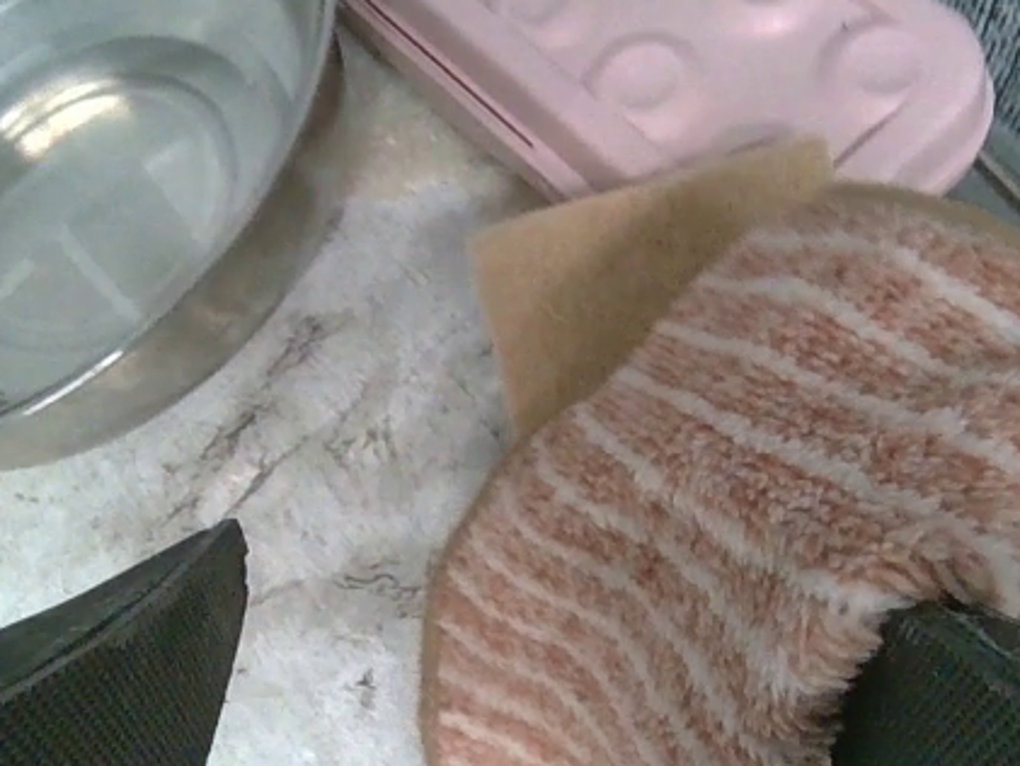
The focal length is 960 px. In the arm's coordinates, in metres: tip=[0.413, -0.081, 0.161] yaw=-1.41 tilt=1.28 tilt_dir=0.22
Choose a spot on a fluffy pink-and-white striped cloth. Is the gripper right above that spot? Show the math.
Fluffy pink-and-white striped cloth: at (892, 408)
Spot straight below the gripper: (619, 686)
Error right in the image ≈ 0.059 m
Error up in the image ≈ 0.013 m
Image right, in the arm's axes = (cos(yaw), sin(yaw)) = (cos(-1.41), sin(-1.41)) = (0.160, -0.987)
Image up, in the arm's axes = (-sin(yaw), cos(yaw)) = (0.987, 0.160)
Move = error right * image right + error up * image up = 0.059 * (0.160, -0.987) + 0.013 * (0.987, 0.160) = (0.022, -0.056) m
Target = tip + move = (0.413, -0.081) + (0.022, -0.056) = (0.435, -0.137) m
Length of the move = sqrt(0.022^2 + (-0.056)^2) = 0.060 m
Lined up (within 0.02 m)? 0.060 >= 0.02, so no
